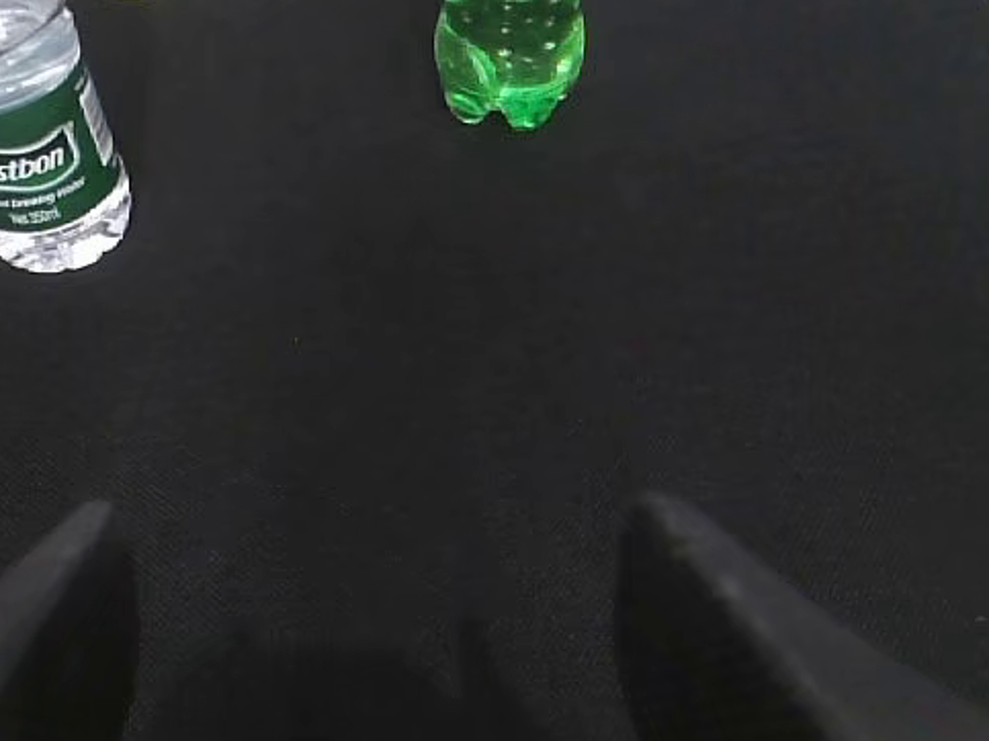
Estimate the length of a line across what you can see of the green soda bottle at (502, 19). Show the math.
True size: about 5.0 cm
Opposite edges: (439, 17), (584, 22)
Apparent size = sqrt((584 - 439)^2 + (22 - 17)^2) = 145 px
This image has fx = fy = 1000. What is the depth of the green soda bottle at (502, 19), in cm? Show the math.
Distance from the camera = focal length * true size / apparent size = 1000 * 5.0 / 145 = 34.5 cm
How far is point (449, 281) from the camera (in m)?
0.330
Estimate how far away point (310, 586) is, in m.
0.272
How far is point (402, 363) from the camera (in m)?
0.312
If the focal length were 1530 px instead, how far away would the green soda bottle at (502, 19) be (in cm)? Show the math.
Distance from the camera = focal length * true size / apparent size = 1530 * 5.0 / 145 = 52.8 cm
